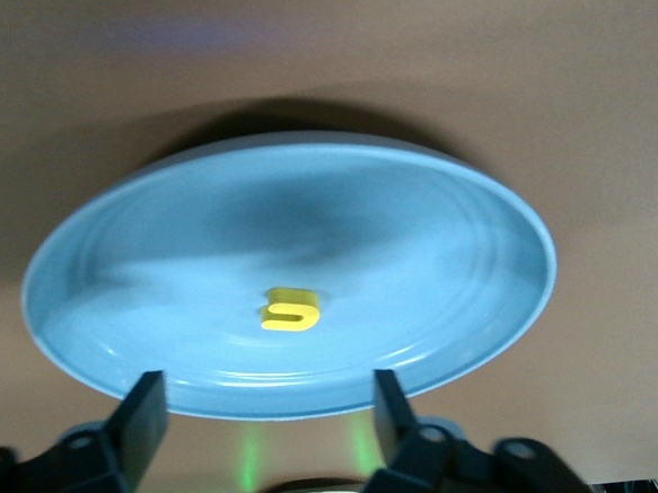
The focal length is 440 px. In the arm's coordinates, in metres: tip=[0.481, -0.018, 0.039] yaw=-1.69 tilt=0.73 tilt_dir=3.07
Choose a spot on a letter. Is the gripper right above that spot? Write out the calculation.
Letter: at (291, 310)
Going straight down, the gripper lands at: (269, 307)
Gap right in the image ≈ 0.009 m
Gap up in the image ≈ -0.001 m
Image right, in the arm's axes = (cos(yaw), sin(yaw)) = (cos(-1.69), sin(-1.69)) = (-0.119, -0.993)
Image up, in the arm's axes = (-sin(yaw), cos(yaw)) = (0.993, -0.119)
Move = gap right * image right + gap up * image up = 0.009 * (-0.119, -0.993) + (-0.001) * (0.993, -0.119) = (-0.002, -0.009) m
Goal = tip + move = (0.481, -0.018) + (-0.002, -0.009) = (0.479, -0.027) m
Distance to move = sqrt((-0.002)^2 + (-0.009)^2) = 0.009 m
Lined up (within 0.02 m)? 0.009 < 0.02, so yes
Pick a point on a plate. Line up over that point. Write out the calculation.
Plate: at (387, 234)
Going straight down, the gripper lands at: (269, 307)
Gap right in the image ≈ 0.047 m
Gap up in the image ≈ 0.037 m
Image right, in the arm's axes = (cos(yaw), sin(yaw)) = (cos(-1.69), sin(-1.69)) = (-0.119, -0.993)
Image up, in the arm's axes = (-sin(yaw), cos(yaw)) = (0.993, -0.119)
Move = gap right * image right + gap up * image up = 0.047 * (-0.119, -0.993) + 0.037 * (0.993, -0.119) = (0.031, -0.051) m
Goal = tip + move = (0.481, -0.018) + (0.031, -0.051) = (0.512, -0.069) m
Distance to move = sqrt(0.031^2 + (-0.051)^2) = 0.060 m
Already lined up (within 0.02 m)? 0.060 >= 0.02, so no
